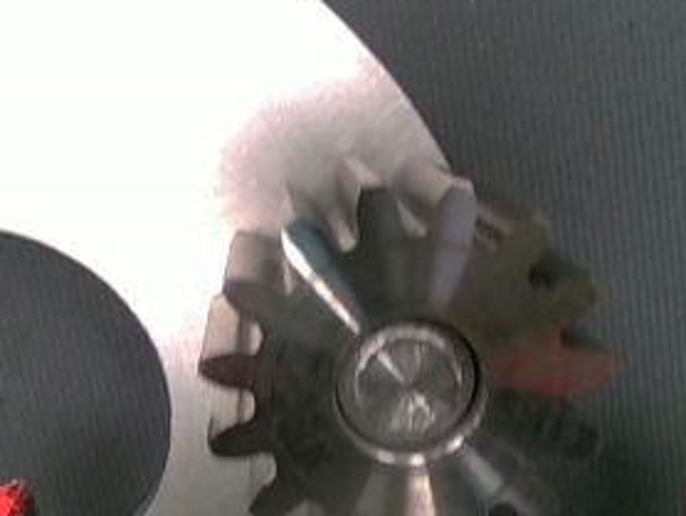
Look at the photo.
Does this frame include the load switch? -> No.
Give the pixel coordinates of the seated gear. -> <405, 383>
